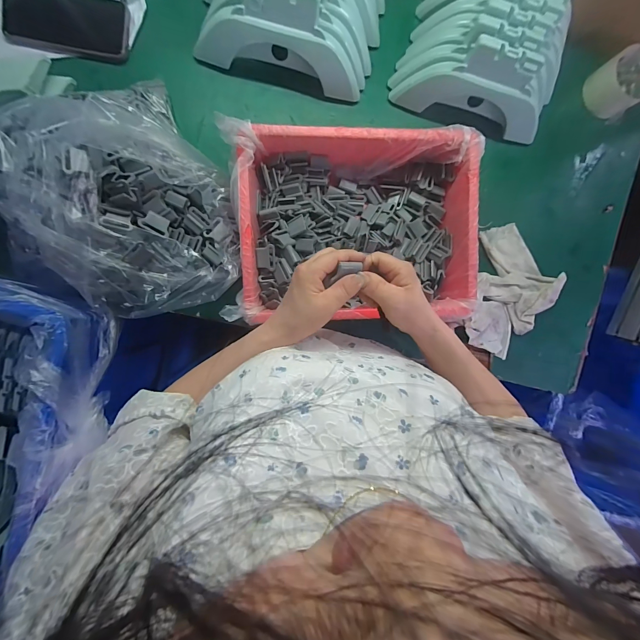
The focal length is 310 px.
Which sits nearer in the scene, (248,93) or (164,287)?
(164,287)

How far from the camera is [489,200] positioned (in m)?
0.544

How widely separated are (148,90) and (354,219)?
1.138 ft

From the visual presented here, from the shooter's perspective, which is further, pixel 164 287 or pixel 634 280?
pixel 634 280

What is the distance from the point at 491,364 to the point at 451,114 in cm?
43.3

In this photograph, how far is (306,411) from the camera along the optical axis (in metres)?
0.257

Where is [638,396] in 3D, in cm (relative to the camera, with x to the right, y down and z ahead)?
(99.4, 23.9, 97.0)

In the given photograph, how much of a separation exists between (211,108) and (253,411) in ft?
1.572

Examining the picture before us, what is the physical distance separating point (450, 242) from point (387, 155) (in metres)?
0.166

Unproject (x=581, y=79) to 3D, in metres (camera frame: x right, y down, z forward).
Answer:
(0.435, -0.400, 0.516)

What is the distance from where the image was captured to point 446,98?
1.606 ft

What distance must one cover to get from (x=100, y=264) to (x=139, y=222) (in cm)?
7.9

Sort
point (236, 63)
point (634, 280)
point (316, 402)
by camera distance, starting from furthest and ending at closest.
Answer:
1. point (634, 280)
2. point (236, 63)
3. point (316, 402)

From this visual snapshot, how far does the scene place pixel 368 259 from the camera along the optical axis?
0.334m

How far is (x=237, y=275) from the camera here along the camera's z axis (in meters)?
0.428

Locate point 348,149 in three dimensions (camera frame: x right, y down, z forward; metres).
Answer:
(0.042, -0.249, 0.451)

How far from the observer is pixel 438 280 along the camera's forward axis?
0.498 metres

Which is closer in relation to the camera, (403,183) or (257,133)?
(257,133)

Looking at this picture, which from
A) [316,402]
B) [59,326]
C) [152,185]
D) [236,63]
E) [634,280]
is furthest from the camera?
[634,280]

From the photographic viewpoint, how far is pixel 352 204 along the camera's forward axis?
0.502m

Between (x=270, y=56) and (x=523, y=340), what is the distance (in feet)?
2.028

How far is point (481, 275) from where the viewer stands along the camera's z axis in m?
0.534

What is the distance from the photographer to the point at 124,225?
1.332 feet
